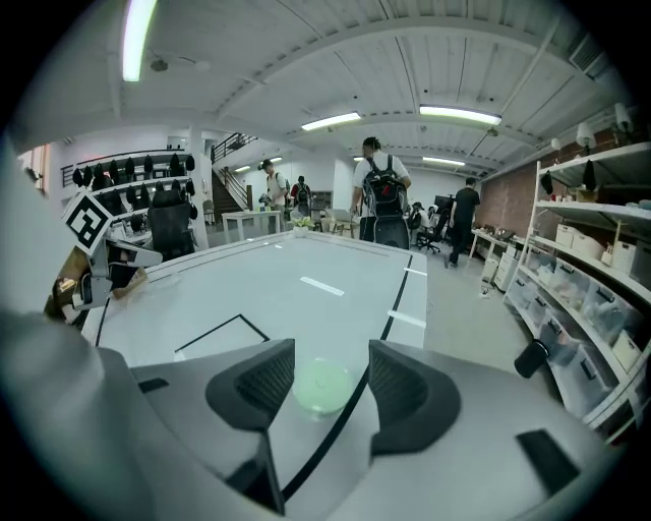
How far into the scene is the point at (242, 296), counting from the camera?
23.4 centimeters

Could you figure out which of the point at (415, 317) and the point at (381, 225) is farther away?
The point at (381, 225)

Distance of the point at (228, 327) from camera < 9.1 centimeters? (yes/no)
No

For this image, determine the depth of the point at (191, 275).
27.9 centimeters

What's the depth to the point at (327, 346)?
16.3 centimeters

